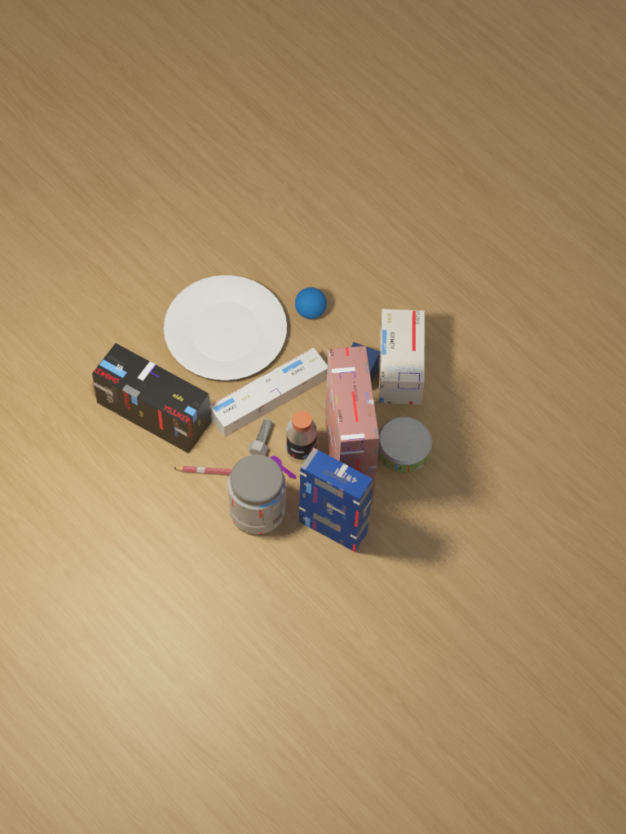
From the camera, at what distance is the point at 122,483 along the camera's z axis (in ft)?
9.112

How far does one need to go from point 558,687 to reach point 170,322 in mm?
846

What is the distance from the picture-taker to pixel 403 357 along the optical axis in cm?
281.1

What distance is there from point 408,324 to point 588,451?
1.131ft

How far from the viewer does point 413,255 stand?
2.989 meters

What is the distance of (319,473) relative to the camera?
2586 mm

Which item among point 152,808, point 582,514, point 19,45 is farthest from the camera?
point 19,45

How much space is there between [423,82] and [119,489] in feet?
3.080

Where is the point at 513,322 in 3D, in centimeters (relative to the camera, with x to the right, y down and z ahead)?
(32.6, -15.4, 293.0)

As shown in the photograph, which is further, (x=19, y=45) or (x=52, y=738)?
(x=19, y=45)

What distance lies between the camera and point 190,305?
9.585ft

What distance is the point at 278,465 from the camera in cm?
267.2

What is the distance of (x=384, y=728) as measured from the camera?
259.6 cm

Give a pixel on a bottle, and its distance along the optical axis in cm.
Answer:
(301,436), 273.0 cm

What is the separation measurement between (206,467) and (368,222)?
534mm

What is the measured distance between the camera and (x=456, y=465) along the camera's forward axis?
280.2cm

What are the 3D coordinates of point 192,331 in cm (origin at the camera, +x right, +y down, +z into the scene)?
(-19.4, -13.7, 290.5)
